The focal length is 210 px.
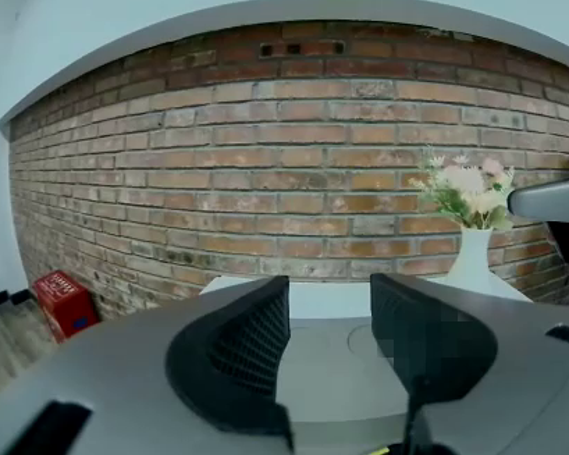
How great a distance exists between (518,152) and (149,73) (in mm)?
1151

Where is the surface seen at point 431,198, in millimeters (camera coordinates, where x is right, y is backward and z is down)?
(258, -312, -42)

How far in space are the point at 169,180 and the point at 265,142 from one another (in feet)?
1.031

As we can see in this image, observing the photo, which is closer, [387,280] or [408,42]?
[387,280]

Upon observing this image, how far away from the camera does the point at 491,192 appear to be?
0.238 m

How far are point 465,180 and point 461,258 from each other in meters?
0.146

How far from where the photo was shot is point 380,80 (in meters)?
0.385

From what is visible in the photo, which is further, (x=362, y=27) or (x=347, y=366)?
(x=362, y=27)

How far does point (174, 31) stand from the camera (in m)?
0.385

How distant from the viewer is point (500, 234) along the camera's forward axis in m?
0.417

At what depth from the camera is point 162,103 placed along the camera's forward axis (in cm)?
53.3

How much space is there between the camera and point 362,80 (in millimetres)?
396

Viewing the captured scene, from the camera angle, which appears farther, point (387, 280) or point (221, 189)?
point (221, 189)

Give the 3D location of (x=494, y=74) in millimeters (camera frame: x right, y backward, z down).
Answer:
(563, -290, -390)

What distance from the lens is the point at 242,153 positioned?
0.516 meters

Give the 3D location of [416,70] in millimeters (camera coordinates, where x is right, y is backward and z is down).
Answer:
(318, -353, -379)

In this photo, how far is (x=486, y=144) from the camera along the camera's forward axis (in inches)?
14.21

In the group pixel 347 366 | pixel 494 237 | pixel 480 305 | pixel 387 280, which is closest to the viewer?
pixel 480 305

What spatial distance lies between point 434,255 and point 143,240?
876 millimetres

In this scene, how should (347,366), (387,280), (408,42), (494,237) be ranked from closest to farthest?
(387,280) → (347,366) → (408,42) → (494,237)

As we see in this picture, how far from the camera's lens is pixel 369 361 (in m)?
0.264

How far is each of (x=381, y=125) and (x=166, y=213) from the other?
65.1 cm

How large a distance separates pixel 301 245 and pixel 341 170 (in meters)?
0.216
